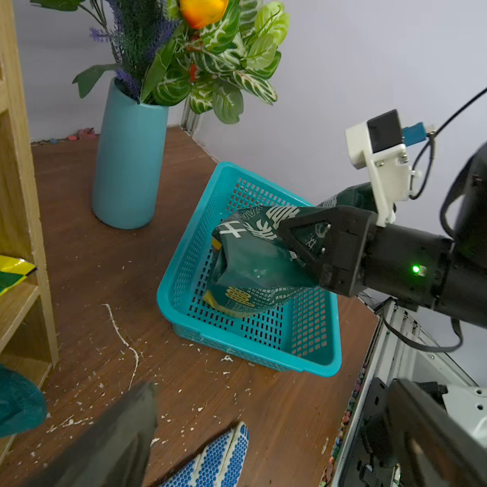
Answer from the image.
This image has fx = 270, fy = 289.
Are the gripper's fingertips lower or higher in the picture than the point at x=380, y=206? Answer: lower
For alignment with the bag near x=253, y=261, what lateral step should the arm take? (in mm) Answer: left: 13 mm
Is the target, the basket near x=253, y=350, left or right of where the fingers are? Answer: left
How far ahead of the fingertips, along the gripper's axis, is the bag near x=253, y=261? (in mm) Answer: 161 mm
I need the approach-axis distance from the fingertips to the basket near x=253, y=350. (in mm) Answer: 189 mm
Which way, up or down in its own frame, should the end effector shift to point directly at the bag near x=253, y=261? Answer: down
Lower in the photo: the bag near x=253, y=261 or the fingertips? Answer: the fingertips
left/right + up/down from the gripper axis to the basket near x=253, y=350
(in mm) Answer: left: 17 mm, then down: 187 mm
